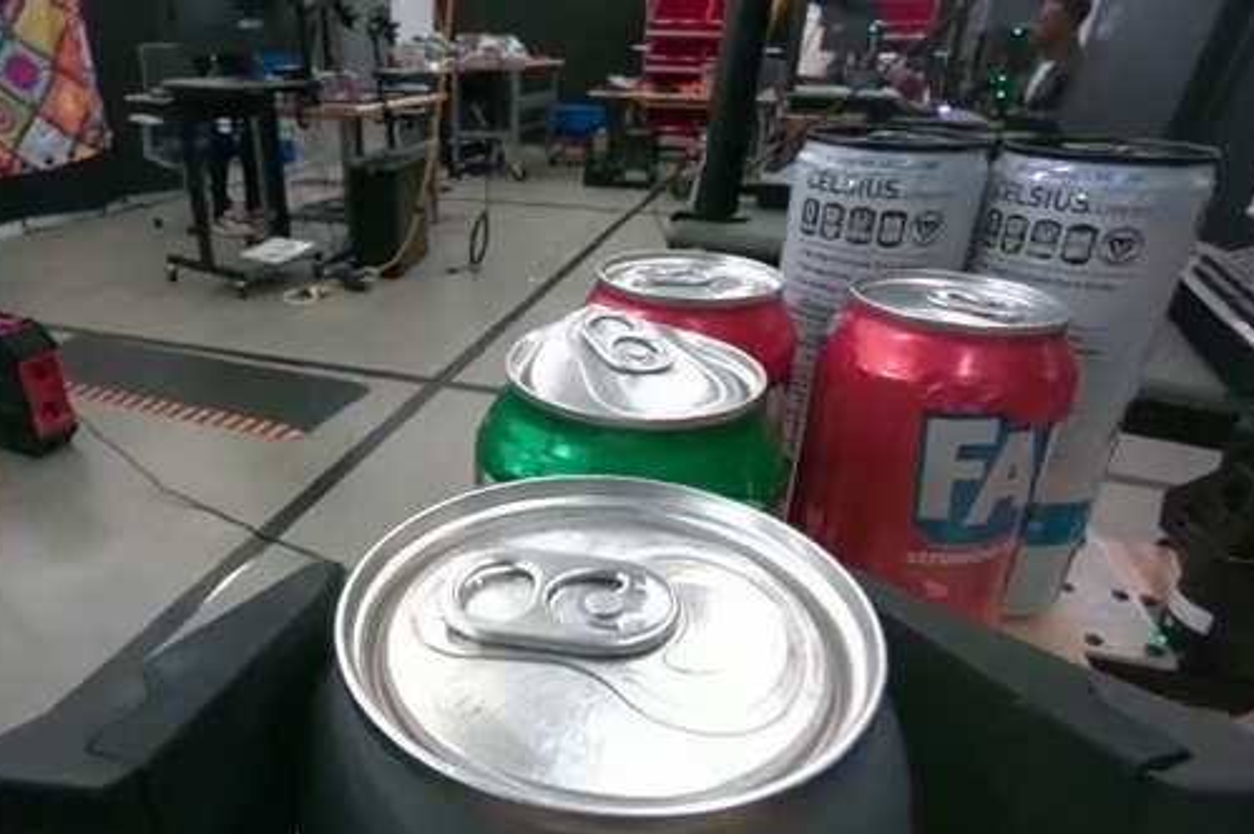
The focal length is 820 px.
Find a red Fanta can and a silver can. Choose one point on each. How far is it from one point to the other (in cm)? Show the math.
Red Fanta can: at (943, 378), depth ≈ 19.7 cm
Silver can: at (609, 729), depth ≈ 6.8 cm
Offset across the image ≈ 10.6 cm
Depth offset = 19.7 - 6.8 = 12.9 cm
Distance = √(offset across the image² + depth offset²) = √(10.6² + 12.9²) = 16.7 cm
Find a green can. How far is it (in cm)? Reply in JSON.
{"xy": [632, 400], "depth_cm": 15.1}
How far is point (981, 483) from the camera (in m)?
0.20
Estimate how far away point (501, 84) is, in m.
5.87
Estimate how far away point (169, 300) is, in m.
3.77
